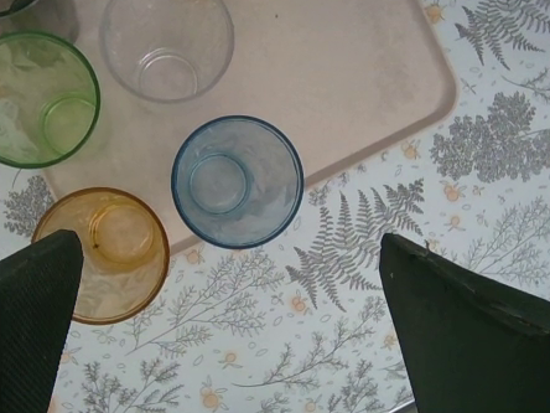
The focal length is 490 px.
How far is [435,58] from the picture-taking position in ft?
1.57

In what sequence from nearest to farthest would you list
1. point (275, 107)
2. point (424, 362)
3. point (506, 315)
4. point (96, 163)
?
point (506, 315)
point (424, 362)
point (96, 163)
point (275, 107)

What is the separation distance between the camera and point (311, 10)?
17.74 inches

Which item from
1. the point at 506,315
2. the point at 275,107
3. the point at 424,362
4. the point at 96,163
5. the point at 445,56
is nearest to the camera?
the point at 506,315

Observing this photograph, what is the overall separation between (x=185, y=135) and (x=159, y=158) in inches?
1.21

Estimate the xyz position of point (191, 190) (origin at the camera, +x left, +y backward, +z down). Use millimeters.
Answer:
(75, -429, -15)

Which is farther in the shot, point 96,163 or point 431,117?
point 431,117

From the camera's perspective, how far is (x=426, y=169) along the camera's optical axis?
48.3 cm

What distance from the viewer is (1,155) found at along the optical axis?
0.28 m

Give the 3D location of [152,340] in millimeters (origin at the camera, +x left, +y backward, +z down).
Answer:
(110, -433, 120)

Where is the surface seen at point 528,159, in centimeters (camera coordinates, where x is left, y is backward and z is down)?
(-25.0, -50.5, -4.8)

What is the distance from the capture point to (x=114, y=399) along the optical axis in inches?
16.84

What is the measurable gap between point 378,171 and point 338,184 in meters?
0.04

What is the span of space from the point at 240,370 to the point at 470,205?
0.27 meters

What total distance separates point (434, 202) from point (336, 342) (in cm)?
16.3

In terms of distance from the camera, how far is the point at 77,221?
0.37 metres

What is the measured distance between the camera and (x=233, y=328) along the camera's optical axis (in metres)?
0.45

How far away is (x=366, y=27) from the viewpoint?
462 millimetres

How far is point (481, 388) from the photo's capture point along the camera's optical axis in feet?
0.31

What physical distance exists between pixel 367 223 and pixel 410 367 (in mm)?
348

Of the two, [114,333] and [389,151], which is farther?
[389,151]

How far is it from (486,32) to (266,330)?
360 mm
